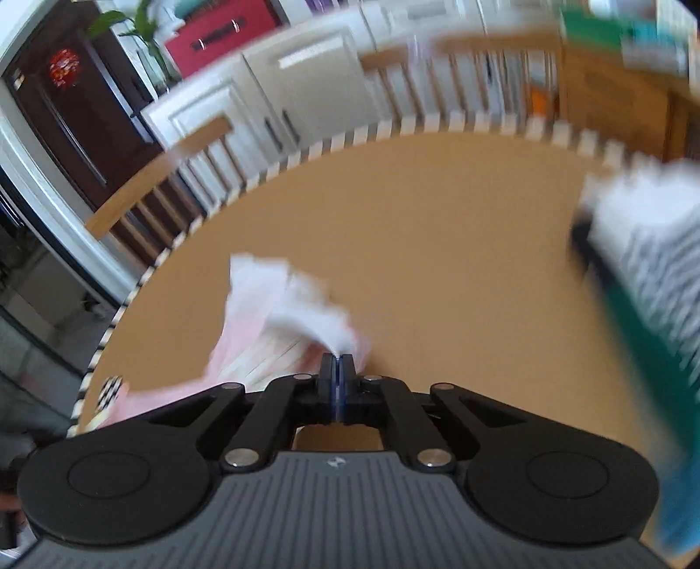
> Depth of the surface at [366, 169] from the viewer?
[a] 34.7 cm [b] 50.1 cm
b
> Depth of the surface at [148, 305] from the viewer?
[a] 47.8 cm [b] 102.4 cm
a
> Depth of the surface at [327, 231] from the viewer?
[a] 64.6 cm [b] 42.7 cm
b
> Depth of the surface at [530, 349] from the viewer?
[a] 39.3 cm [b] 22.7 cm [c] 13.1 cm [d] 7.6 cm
b
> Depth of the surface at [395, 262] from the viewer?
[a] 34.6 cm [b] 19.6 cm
a
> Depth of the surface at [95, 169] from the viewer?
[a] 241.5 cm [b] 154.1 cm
b
